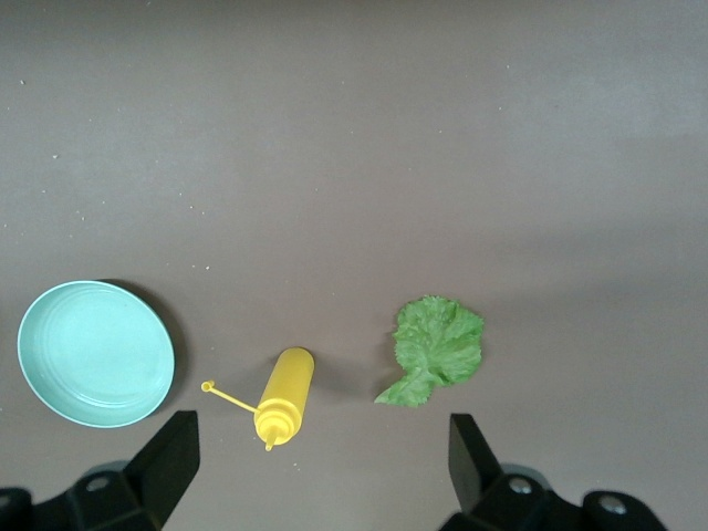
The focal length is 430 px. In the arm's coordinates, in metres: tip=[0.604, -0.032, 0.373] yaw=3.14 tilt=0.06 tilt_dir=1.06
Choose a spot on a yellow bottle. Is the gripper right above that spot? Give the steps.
Yellow bottle: pixel (279, 414)
Spot straight below the gripper: (353, 264)
Offset right in the image: about -0.070 m
Offset up in the image: about -0.121 m
Image right, in the arm's axes = (cos(yaw), sin(yaw)) = (cos(3.14), sin(3.14)) = (-1.000, 0.002)
Image up, in the arm's axes = (-sin(yaw), cos(yaw)) = (-0.002, -1.000)
Move = offset right * image right + offset up * image up = -0.070 * (-1.000, 0.002) + (-0.121) * (-0.002, -1.000) = (0.070, 0.121) m
New position = tip + move = (0.604, -0.032) + (0.070, 0.121) = (0.674, 0.089) m
Distance to move = sqrt(0.070^2 + 0.121^2) = 0.140 m
Lined up (within 0.02 m)? 0.140 >= 0.02, so no
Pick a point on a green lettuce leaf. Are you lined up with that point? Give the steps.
Green lettuce leaf: pixel (438, 332)
Spot straight below the gripper: (353, 264)
Offset right in the image: about 0.105 m
Offset up in the image: about -0.086 m
Image right, in the arm's axes = (cos(yaw), sin(yaw)) = (cos(3.14), sin(3.14)) = (-1.000, 0.002)
Image up, in the arm's axes = (-sin(yaw), cos(yaw)) = (-0.002, -1.000)
Move = offset right * image right + offset up * image up = 0.105 * (-1.000, 0.002) + (-0.086) * (-0.002, -1.000) = (-0.105, 0.086) m
New position = tip + move = (0.604, -0.032) + (-0.105, 0.086) = (0.499, 0.054) m
Distance to move = sqrt((-0.105)^2 + 0.086^2) = 0.136 m
Lined up (within 0.02 m)? 0.136 >= 0.02, so no
